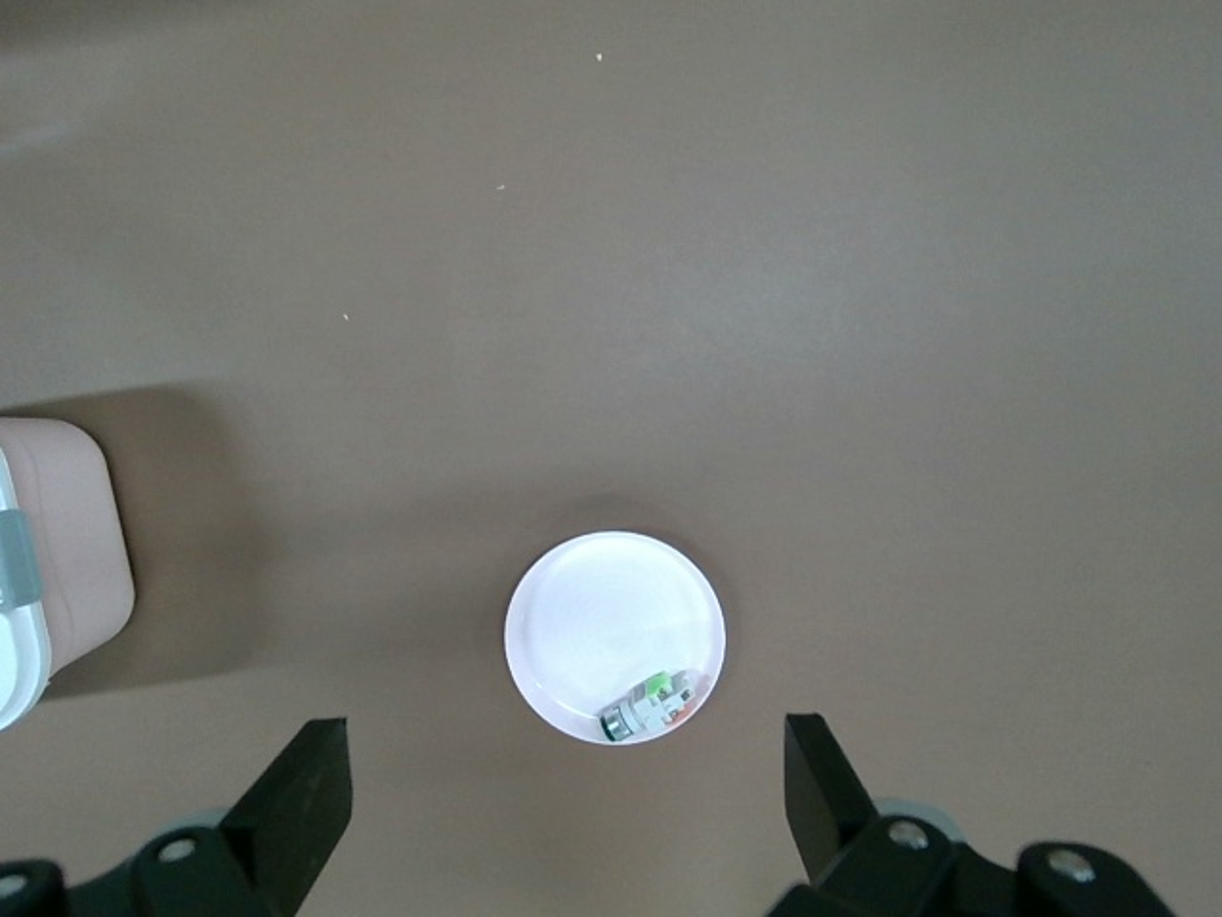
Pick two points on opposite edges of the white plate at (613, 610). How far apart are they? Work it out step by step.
Actual span ≈ 18.3 cm
Edges: (510, 669), (715, 596)
Span in the image = √((715 - 510)² + (669 - 596)²) = 218 px
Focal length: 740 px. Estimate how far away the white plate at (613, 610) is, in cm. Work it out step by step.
Depth = focal length · actual span / span in the image = 740 · 18.3 / 218 = 62.1 cm
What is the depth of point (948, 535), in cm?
61.4
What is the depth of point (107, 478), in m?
0.618
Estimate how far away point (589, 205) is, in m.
0.596
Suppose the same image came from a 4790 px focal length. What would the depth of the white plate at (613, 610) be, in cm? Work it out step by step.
Depth = focal length · actual span / span in the image = 4790 · 18.3 / 218 = 402.1 cm
